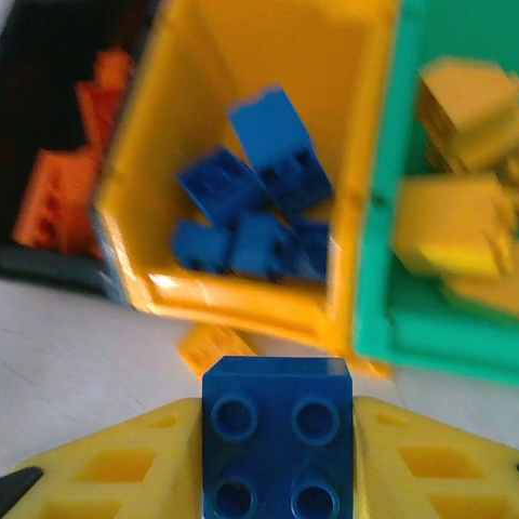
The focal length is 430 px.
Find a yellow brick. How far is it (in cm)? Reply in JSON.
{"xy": [455, 224], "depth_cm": 16.8}
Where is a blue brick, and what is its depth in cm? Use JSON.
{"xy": [223, 186], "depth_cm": 22.0}
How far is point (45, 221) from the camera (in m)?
0.272
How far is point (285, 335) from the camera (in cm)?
20.2
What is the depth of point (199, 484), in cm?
8.1
